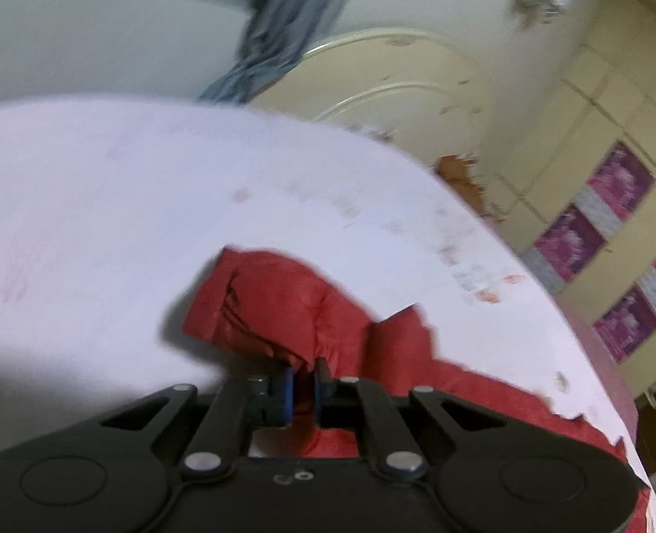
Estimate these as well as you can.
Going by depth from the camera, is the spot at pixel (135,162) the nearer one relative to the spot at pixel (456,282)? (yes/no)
yes
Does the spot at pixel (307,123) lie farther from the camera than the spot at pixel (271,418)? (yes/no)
yes
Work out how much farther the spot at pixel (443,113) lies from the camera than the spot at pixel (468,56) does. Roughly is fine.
212 millimeters
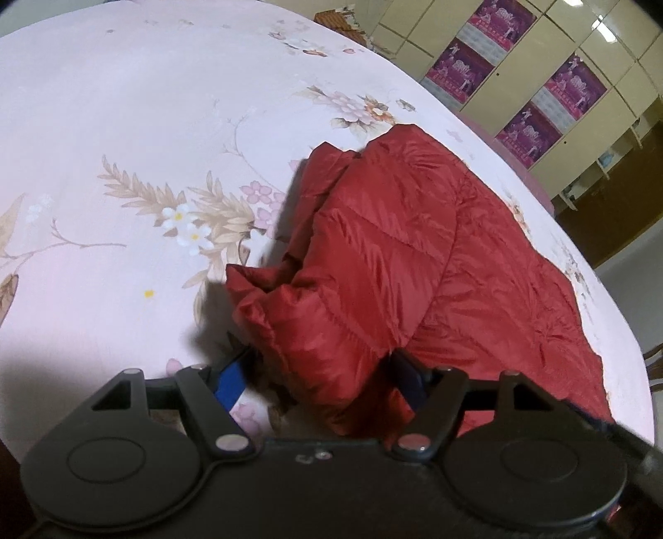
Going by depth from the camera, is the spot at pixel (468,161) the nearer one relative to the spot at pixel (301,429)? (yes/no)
no
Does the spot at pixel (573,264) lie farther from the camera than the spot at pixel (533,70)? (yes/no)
no
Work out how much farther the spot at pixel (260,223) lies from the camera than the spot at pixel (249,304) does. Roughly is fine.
69 millimeters
